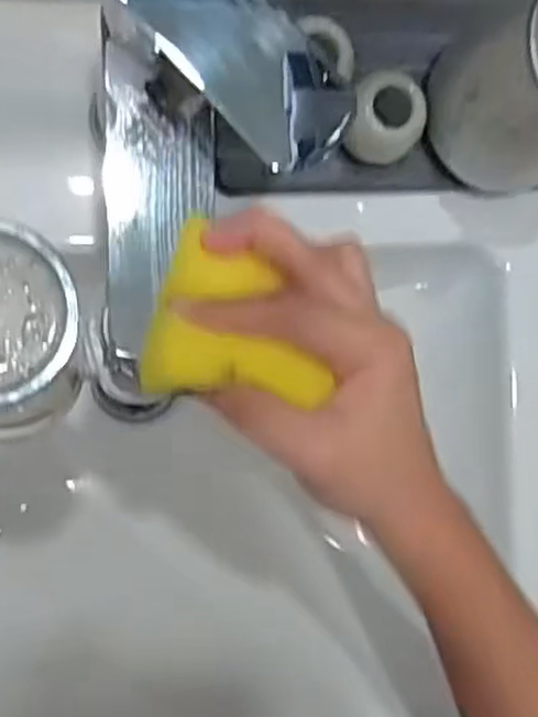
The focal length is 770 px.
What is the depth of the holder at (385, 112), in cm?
40.2
